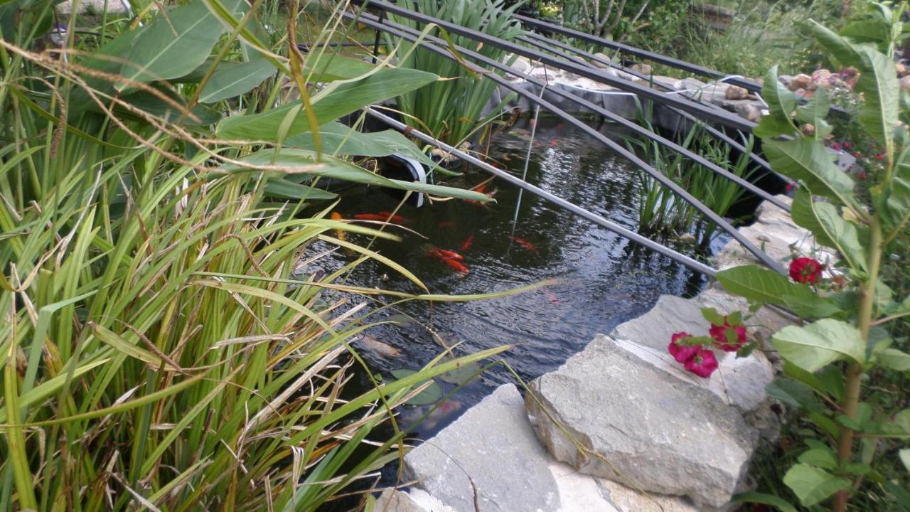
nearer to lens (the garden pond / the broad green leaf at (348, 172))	the broad green leaf
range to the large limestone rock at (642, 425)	6 ft
